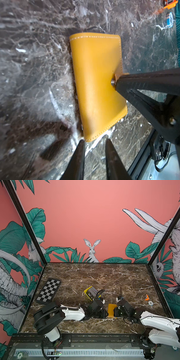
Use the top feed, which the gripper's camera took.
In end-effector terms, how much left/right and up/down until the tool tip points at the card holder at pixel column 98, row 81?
Move 0.6 cm to the right and 4.3 cm up.
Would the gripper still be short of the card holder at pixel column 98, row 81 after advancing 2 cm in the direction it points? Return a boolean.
true
